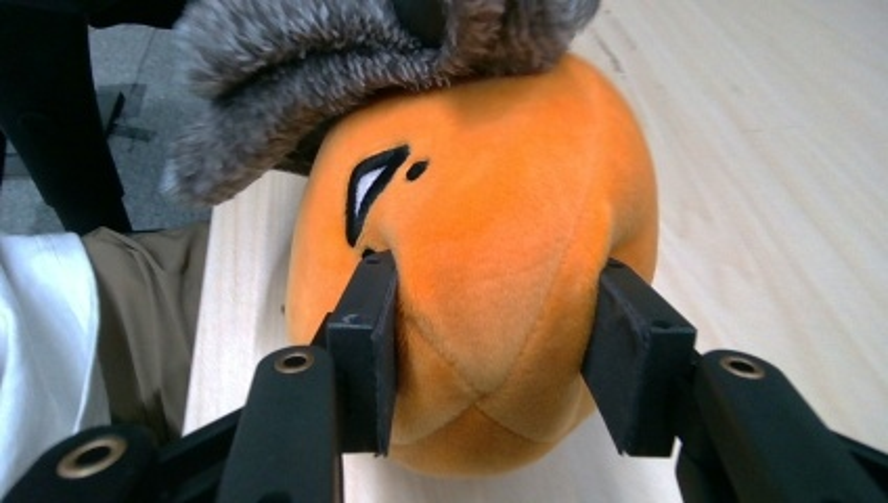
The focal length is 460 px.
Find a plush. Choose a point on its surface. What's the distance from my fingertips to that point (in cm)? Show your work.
Where the fingertips would meet: at (479, 278), depth ≈ 11.2 cm
Plush: at (468, 147), depth ≈ 10.1 cm
Ahead = object depth − fingertip depth = 10.1 − 11.2 = -1.1 cm
Right of the fingertips ≈ -0.3 cm
Down from the fingertips ≈ -3.0 cm
Total distance = √(ahead² + right² + down²) = √((-1.1)² + (-0.3)² + (-3.0)²) = 3.2 cm
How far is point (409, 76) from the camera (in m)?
0.12
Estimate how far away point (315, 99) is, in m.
0.12
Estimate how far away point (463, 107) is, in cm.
11.6
